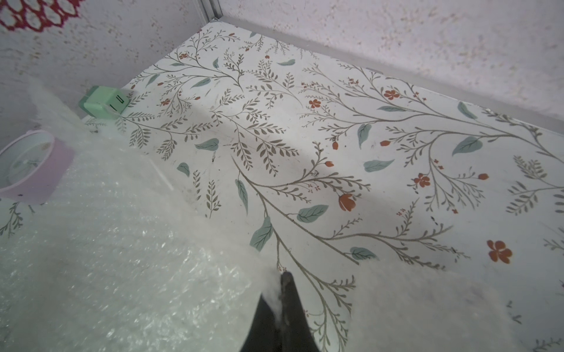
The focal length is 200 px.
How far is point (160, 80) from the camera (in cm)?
32.5
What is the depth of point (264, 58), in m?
0.313
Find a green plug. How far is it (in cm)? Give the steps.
Pixel: (104, 101)
Endpoints: (93, 116), (115, 88)
Size in pixels = sqrt((115 - 93)^2 + (116 - 88)^2) = 36 px
Physical size ≈ 5.1 cm
Distance = focal length * physical size / size in pixels = 200 * 5.1 / 36 = 28.3 cm
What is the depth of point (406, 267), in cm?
15.8
